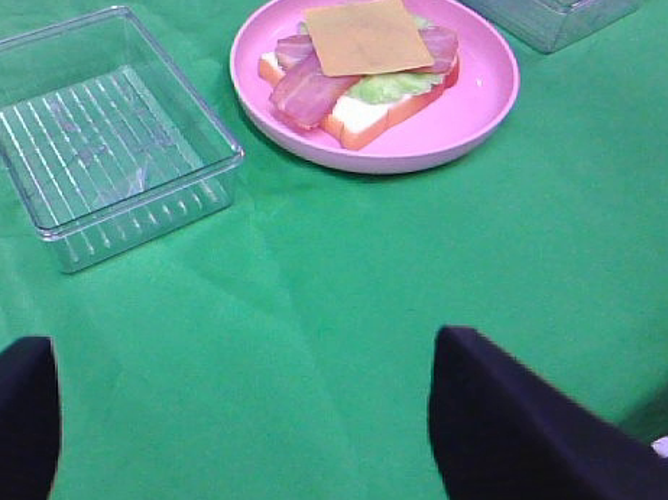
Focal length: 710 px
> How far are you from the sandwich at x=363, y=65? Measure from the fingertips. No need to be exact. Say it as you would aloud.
Seventeen inches
